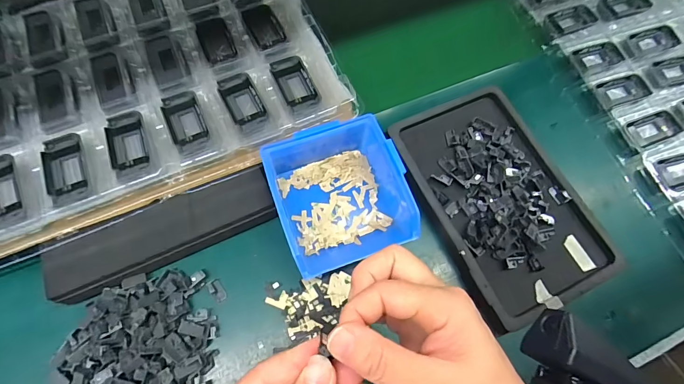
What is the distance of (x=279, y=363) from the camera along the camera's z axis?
0.606ft

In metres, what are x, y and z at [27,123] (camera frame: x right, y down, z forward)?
(-0.317, -0.069, 0.364)

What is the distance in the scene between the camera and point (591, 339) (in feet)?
0.64

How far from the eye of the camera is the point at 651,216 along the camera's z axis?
0.41m

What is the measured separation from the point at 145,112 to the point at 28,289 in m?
0.20

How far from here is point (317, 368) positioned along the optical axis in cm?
18.1

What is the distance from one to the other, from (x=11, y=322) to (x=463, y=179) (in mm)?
469

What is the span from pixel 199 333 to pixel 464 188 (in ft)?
1.01

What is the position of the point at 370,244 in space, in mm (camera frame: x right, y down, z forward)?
(30, 55, 373)

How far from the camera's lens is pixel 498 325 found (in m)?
0.35

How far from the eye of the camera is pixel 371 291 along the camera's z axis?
0.632ft

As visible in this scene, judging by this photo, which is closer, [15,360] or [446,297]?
[446,297]

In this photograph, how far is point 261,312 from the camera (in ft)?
1.17

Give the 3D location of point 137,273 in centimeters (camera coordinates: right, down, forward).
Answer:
(-20.1, 8.0, 35.5)

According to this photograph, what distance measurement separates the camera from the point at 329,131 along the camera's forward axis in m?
0.36

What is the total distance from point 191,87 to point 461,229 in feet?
1.07

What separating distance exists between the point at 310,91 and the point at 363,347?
11.36 inches

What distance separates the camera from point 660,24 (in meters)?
0.49

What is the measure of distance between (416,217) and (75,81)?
15.27 inches

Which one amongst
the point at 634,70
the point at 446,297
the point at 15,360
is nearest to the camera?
the point at 446,297

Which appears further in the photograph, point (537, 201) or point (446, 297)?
point (537, 201)

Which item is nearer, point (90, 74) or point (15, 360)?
point (15, 360)

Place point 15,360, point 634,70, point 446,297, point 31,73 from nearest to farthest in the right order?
point 446,297, point 15,360, point 31,73, point 634,70
